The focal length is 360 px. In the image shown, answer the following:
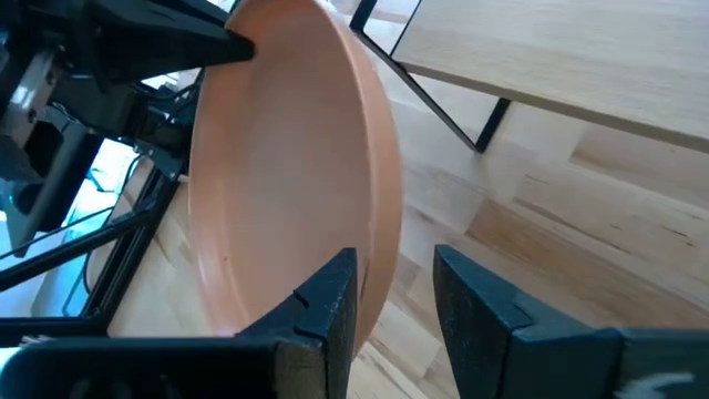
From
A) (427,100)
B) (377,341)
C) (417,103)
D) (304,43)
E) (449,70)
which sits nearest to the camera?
(304,43)

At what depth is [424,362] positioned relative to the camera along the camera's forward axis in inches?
12.11

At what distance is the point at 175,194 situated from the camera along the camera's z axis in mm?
608

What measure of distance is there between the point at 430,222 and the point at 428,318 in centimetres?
8.6

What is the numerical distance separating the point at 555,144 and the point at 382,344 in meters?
0.230

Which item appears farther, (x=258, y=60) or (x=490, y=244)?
(x=490, y=244)

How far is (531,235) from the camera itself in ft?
0.936

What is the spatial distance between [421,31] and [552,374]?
19.9 centimetres

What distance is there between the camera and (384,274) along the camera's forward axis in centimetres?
11.9

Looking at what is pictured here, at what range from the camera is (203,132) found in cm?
24.6

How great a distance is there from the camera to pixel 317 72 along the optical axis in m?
0.165

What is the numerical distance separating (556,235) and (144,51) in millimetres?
295

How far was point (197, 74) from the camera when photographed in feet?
2.021

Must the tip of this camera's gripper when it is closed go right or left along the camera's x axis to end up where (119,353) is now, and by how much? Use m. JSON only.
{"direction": "left", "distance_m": 0.034}

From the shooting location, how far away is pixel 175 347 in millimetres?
35

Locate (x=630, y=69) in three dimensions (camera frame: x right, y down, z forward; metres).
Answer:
(0.108, -0.053, 0.143)

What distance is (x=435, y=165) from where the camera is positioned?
34.7 centimetres

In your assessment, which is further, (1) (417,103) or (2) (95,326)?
(2) (95,326)

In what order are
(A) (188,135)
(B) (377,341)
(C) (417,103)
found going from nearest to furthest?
(B) (377,341), (C) (417,103), (A) (188,135)

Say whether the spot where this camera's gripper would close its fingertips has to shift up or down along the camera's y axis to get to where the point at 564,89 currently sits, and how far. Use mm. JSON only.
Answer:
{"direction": "up", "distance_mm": 67}

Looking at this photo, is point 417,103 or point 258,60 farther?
point 417,103

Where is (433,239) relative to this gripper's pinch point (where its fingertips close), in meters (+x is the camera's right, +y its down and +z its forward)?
(0.056, 0.018, 0.221)

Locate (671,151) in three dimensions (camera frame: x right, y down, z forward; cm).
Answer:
(21.6, -3.4, 24.8)

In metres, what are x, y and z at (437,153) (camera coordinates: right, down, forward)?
(0.074, -0.046, 0.350)

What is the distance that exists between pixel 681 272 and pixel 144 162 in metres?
0.789

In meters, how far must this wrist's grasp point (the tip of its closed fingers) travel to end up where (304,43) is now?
0.118

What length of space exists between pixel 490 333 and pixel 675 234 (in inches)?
9.84
